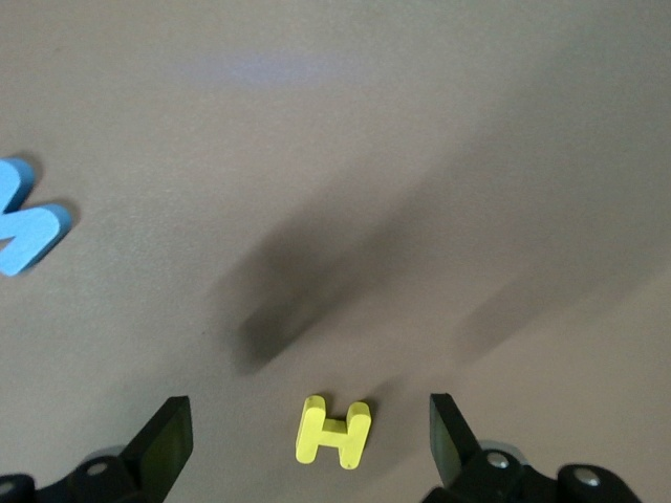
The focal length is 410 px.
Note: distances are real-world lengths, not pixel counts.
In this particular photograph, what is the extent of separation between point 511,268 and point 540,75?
73 mm

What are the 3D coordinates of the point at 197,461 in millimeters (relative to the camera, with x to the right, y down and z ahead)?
(-66, 98, 190)

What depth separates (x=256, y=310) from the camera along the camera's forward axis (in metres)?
0.17

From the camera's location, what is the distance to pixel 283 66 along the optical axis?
0.450ft

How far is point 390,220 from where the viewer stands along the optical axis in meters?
0.16

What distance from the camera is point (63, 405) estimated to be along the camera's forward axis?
17.6 cm

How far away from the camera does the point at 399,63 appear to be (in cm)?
13.8

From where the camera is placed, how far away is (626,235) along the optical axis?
162mm

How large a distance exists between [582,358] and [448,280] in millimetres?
75

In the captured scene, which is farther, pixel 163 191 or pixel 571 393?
pixel 571 393

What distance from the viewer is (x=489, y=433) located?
19.1 cm

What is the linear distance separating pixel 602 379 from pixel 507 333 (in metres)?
0.05

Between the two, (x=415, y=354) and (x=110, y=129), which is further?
(x=415, y=354)

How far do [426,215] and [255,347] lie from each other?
0.09 metres

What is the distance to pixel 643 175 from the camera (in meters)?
0.15

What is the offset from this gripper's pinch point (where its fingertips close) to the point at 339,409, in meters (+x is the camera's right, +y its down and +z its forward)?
(0.011, 0.011, 0.020)

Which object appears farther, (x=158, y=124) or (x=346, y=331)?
(x=346, y=331)

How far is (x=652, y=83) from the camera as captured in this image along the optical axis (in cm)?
14.4

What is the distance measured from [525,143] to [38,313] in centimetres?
20.2

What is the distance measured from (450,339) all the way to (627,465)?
0.12 m

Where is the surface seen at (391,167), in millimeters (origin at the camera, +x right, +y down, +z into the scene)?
(20, -32, 150)

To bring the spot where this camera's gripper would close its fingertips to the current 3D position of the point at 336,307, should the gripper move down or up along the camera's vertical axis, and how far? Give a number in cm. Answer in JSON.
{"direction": "up", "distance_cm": 3.7}

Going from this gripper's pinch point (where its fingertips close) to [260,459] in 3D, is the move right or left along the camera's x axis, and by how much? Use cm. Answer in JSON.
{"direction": "left", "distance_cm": 2.6}

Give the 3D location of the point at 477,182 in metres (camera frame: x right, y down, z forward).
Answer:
(0.053, -0.027, 0.153)

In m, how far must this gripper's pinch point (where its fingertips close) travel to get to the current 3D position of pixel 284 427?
0.03
